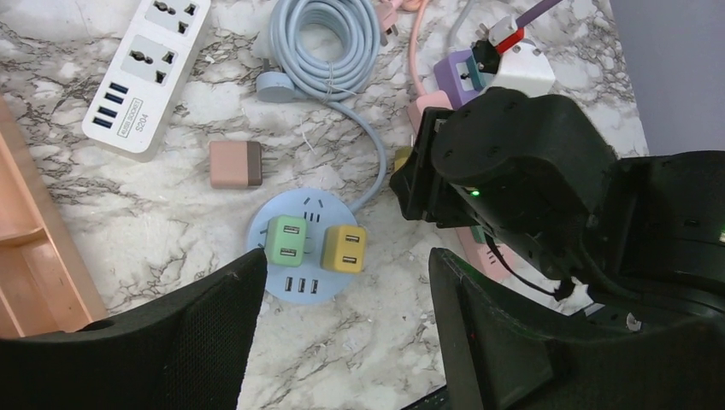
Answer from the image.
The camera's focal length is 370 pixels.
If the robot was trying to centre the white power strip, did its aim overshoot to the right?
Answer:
yes
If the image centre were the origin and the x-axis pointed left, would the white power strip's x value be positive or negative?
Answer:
positive
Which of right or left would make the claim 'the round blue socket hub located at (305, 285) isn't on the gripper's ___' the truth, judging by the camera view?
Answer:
right
